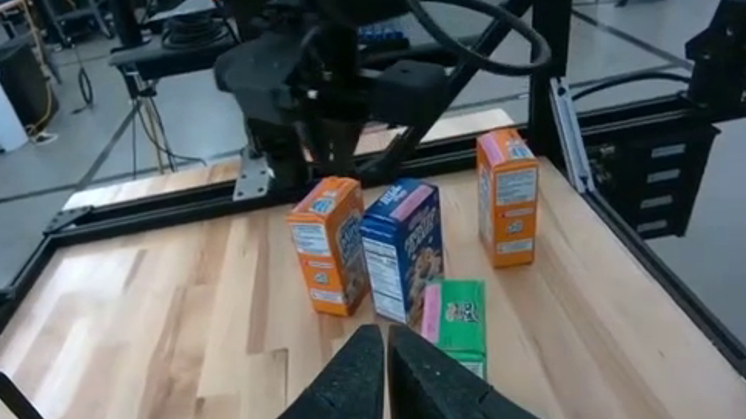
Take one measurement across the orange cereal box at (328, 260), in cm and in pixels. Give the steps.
Physical size ≈ 13.4 cm
Opposite edges: (323, 181), (332, 313)
Size in pixels = √((332 − 323)² + (313 − 181)²) = 132 px
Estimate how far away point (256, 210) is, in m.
0.721
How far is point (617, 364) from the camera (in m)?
0.413
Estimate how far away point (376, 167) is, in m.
0.699
